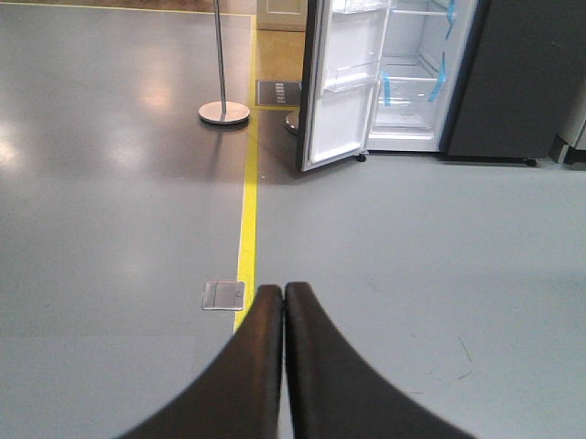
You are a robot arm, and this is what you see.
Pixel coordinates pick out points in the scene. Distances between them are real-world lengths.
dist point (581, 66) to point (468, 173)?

Approximately 61.3 centimeters.

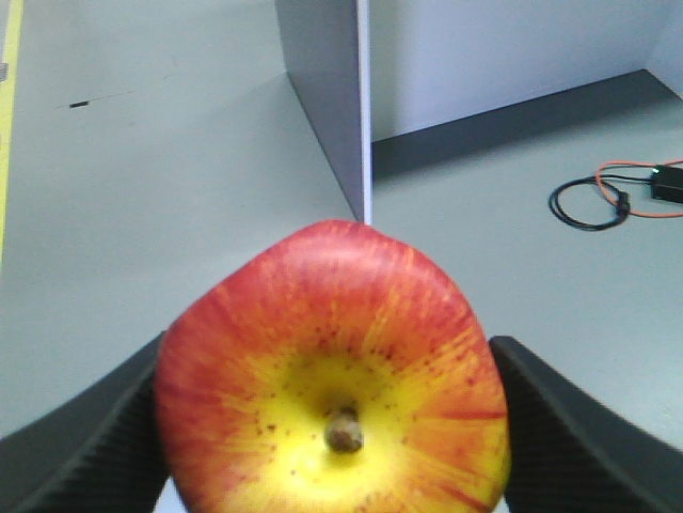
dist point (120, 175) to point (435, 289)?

Approximately 167.2 centimeters.

